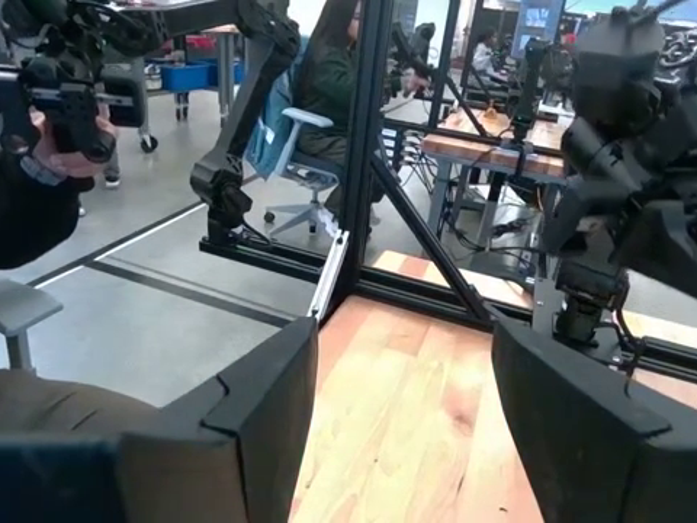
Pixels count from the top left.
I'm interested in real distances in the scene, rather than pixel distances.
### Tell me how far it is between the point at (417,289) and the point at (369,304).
8.5 centimeters.

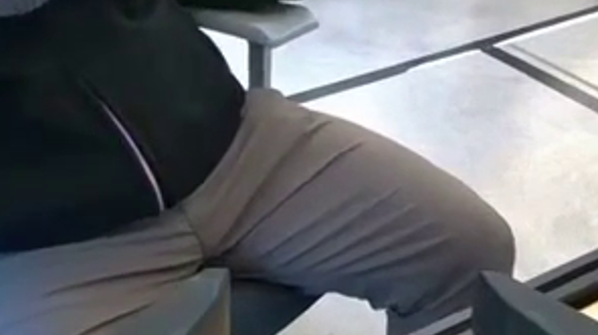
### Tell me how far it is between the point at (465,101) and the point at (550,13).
85.6 centimeters.

